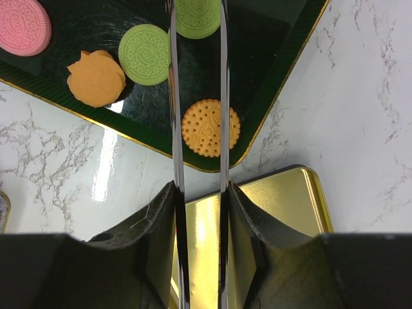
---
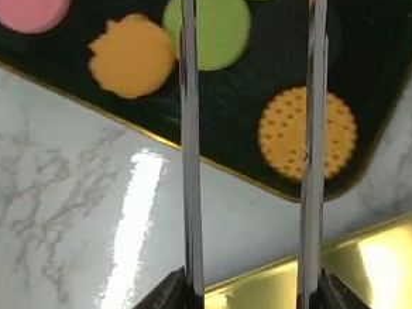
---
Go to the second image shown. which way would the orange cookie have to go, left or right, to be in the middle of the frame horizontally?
Left.
